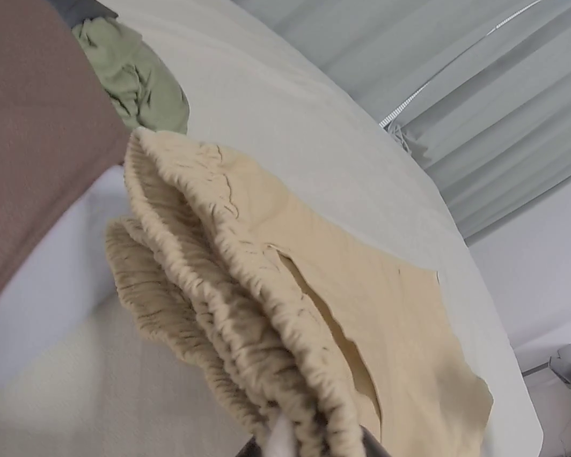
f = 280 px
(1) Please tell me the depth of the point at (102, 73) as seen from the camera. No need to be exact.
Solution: 0.17 m from the camera.
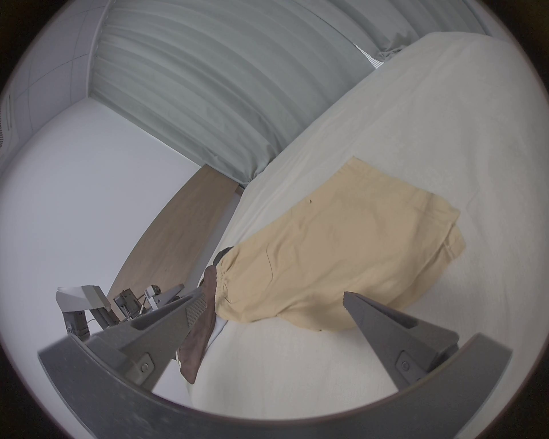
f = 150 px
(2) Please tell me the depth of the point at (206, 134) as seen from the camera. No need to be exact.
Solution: 1.10 m from the camera.
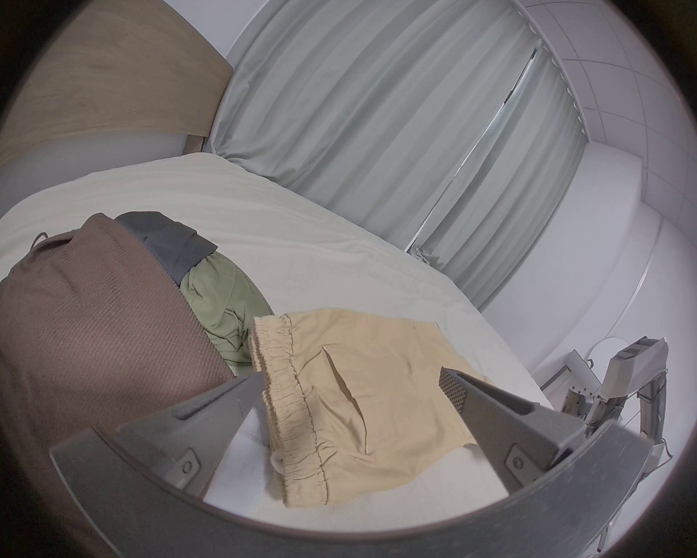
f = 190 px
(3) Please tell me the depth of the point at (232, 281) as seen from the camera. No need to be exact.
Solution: 0.20 m from the camera.
